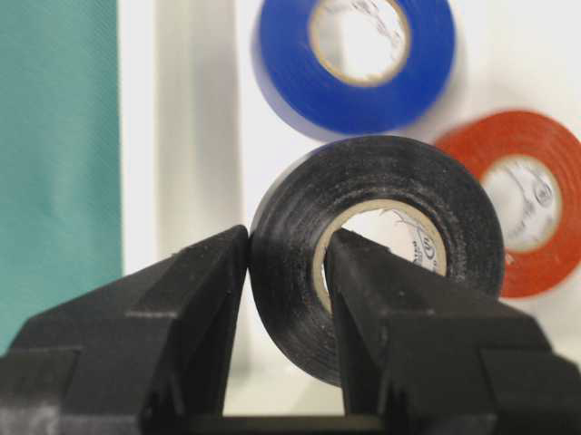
Checking: how far is the surface at [453, 237] from my camera right now? Report lengths in m. Format: JSON
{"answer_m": 0.154}
camera distance: the surface at [240, 368] less than the surface at [319, 329]? Format: JSON
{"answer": false}
Give me the depth of the surface at [365, 122]. Report lengths in m. Format: JSON
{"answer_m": 0.209}
What's the depth of the surface at [441, 306] in this frame? Report lengths in m. Format: JSON
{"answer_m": 0.092}
Depth reading at the surface at [367, 149]? Report lengths in m. Format: JSON
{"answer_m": 0.149}
From where this photo was taken, how far away is the surface at [278, 37]? Report lengths in m. Format: JSON
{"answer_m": 0.203}
Determine the distance from the surface at [240, 368] to the surface at [319, 329]. Report lengths in m. Format: JSON
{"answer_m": 0.075}
